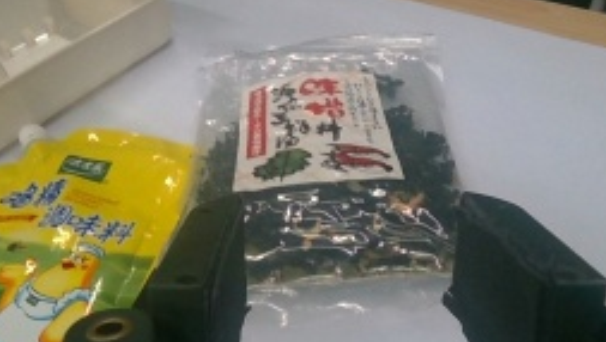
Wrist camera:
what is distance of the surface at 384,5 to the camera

20.0 inches

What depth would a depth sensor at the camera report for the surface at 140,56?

18.3 inches

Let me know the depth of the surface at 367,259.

10.8 inches

